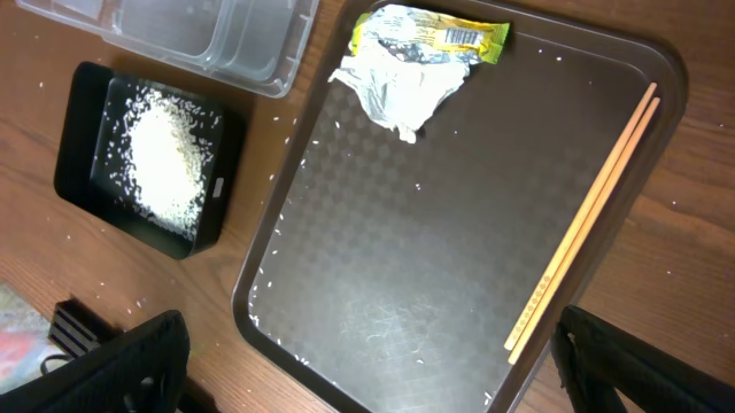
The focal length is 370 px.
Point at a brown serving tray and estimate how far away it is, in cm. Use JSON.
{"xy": [394, 267], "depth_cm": 36.4}
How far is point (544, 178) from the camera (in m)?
0.312
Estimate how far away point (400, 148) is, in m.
0.360
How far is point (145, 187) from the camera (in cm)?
49.1
